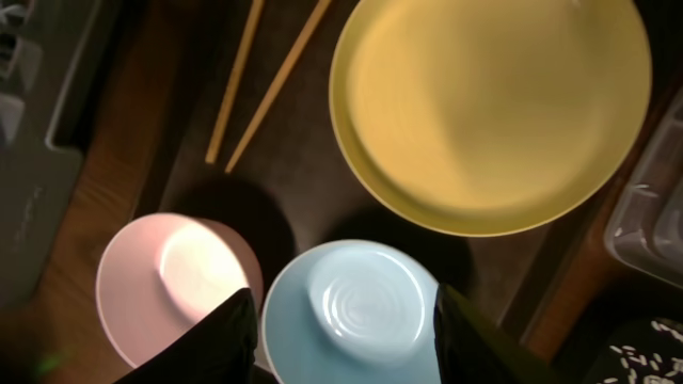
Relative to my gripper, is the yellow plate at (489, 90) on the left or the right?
right

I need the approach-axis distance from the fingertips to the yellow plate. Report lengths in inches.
6.5

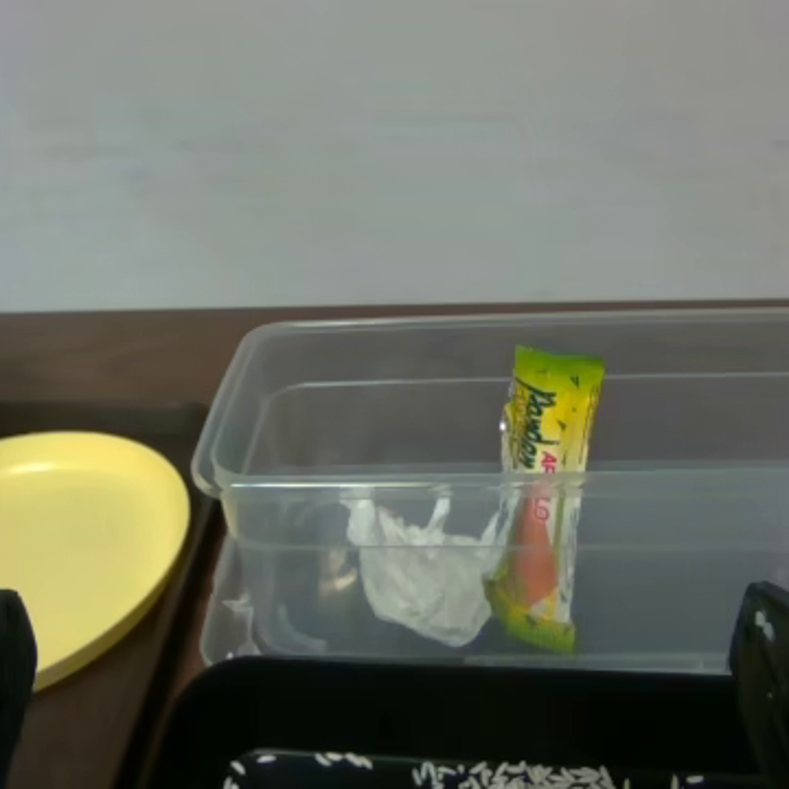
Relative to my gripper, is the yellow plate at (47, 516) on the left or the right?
left

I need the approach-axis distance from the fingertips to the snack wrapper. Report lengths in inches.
9.0

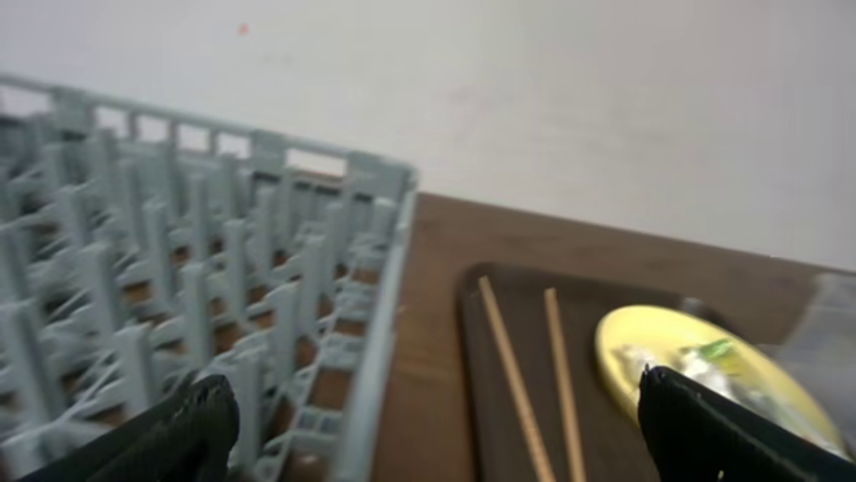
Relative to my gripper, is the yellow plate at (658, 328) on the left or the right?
right

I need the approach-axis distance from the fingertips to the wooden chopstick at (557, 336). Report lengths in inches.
9.8

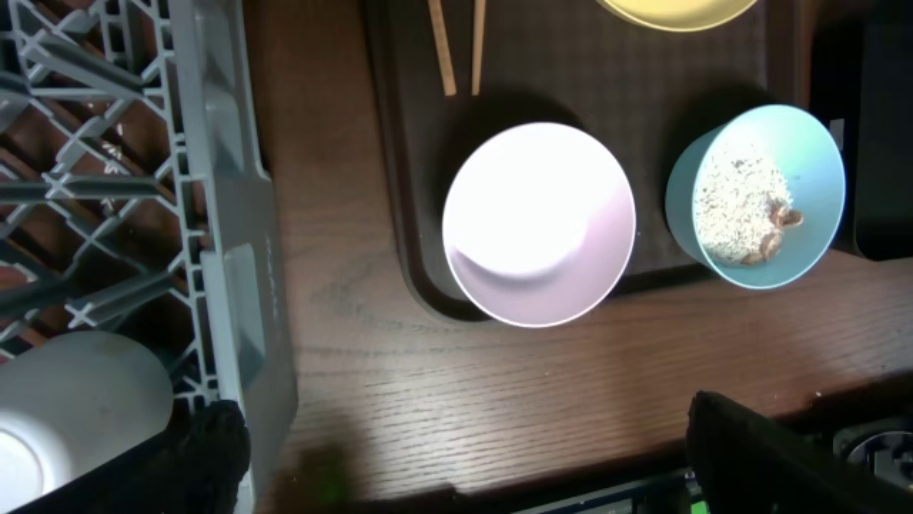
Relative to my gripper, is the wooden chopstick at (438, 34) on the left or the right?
left

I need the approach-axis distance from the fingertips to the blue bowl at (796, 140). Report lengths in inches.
9.8

